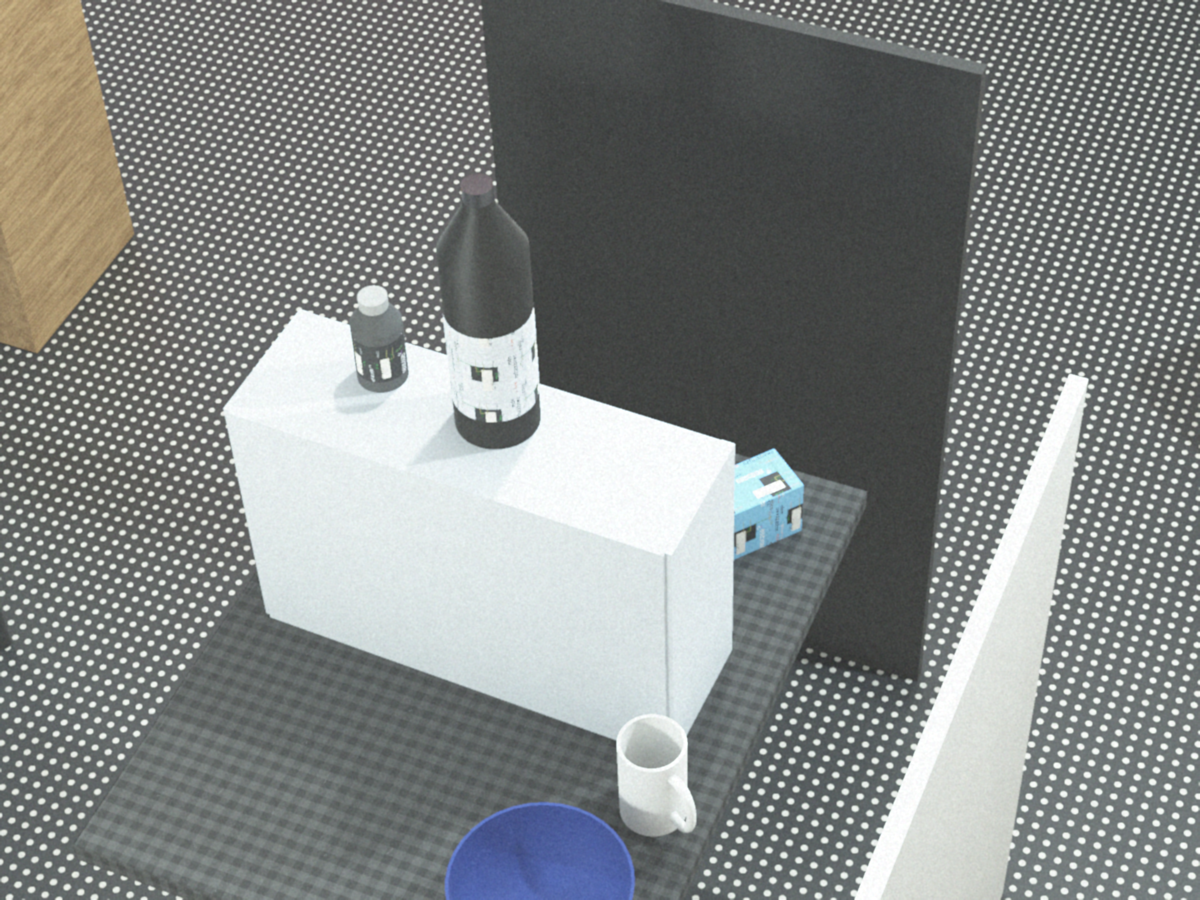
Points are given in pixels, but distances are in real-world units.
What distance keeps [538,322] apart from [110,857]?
1.097 metres

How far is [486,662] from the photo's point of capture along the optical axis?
258.1 cm

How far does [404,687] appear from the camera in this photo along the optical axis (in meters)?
2.634

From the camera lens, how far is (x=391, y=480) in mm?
2423

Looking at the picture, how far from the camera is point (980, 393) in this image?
3930 mm

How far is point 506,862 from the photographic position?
2.450 metres

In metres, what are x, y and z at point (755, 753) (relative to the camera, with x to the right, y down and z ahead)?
(0.222, 0.434, 3.459)

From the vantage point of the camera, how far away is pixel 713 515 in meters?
2.417

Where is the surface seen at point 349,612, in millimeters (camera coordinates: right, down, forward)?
(-272, 177, 2629)

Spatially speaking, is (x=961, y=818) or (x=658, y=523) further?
(x=961, y=818)

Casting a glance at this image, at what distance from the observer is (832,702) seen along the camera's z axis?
3.516m

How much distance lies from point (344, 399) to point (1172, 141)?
91.57 inches

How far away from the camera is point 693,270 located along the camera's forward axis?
3123 mm

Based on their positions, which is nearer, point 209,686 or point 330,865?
point 330,865

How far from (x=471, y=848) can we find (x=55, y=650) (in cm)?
139.1

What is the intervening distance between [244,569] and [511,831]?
54.02 inches

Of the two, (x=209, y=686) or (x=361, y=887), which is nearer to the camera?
(x=361, y=887)

